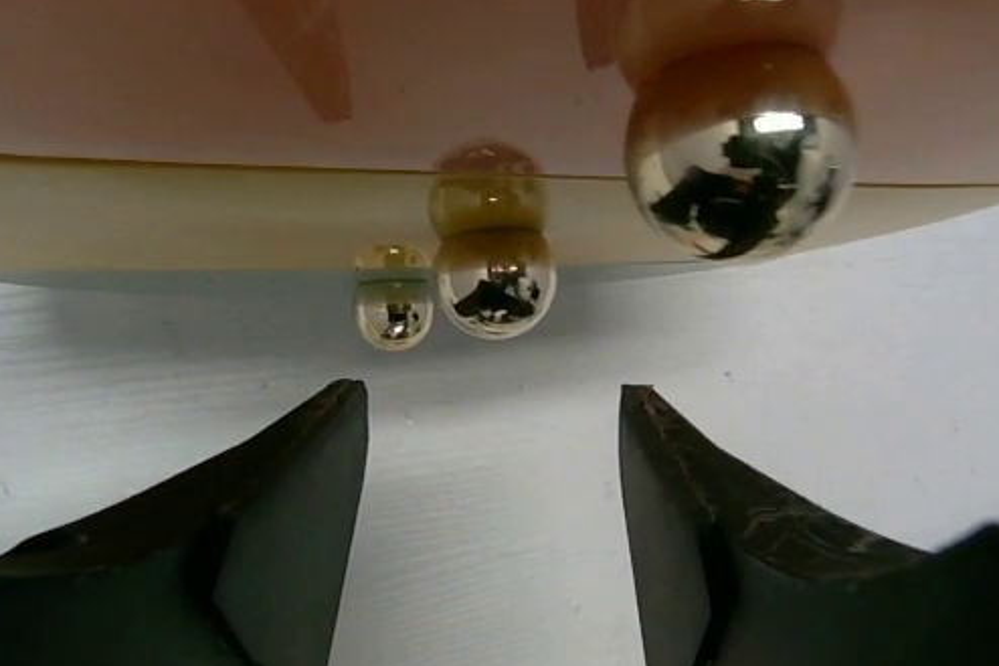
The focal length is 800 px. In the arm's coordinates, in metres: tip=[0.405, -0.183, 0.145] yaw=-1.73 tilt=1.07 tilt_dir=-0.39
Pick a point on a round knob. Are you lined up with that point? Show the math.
Round knob: pixel (743, 156)
Going straight down, the gripper lands at: (355, 408)
Gap right in the picture ≈ -0.007 m, after correcting for the viewing angle (in raw pixels, the point is right of the landing spot)
Gap up in the picture ≈ 0.020 m
Picture right, in the arm's axes = (cos(yaw), sin(yaw)) = (cos(-1.73), sin(-1.73)) = (-0.159, -0.987)
Picture up, in the arm's axes = (-sin(yaw), cos(yaw)) = (0.987, -0.159)
Move = gap right × picture right + gap up × picture up = -0.007 × (-0.159, -0.987) + 0.020 × (0.987, -0.159) = (0.021, 0.004) m
New position = tip + move = (0.405, -0.183) + (0.021, 0.004) = (0.426, -0.179) m
Length of the move = √(0.021² + 0.004²) = 0.021 m
Lined up (within 0.02 m)? 0.021 ≥ 0.02, so no
